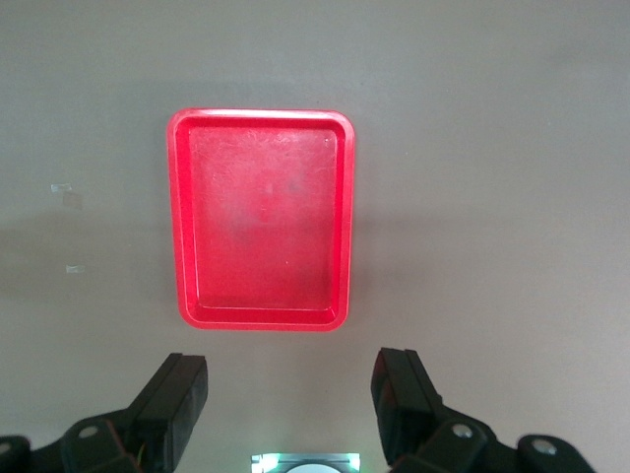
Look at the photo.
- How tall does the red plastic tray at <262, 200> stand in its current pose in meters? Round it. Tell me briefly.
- As it sits, the red plastic tray at <262, 200> is 0.03m tall.
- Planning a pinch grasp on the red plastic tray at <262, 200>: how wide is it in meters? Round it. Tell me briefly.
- Side to side, the width of the red plastic tray at <262, 200> is about 0.26m.
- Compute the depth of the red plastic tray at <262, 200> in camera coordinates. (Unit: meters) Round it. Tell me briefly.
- The red plastic tray at <262, 200> has a depth from the camera of 0.58m.
